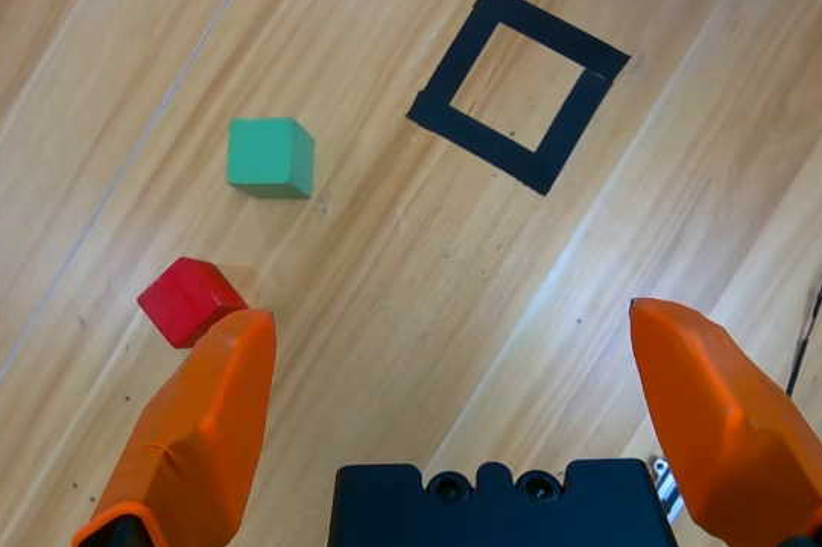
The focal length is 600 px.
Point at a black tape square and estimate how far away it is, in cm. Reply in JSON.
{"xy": [518, 85], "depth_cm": 37.6}
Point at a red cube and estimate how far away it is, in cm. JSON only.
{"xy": [189, 298], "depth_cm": 35.3}
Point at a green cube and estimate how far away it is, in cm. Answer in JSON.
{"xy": [269, 154], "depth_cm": 35.4}
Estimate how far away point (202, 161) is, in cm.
40.4
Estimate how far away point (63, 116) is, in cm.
42.3
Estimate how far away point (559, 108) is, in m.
0.37
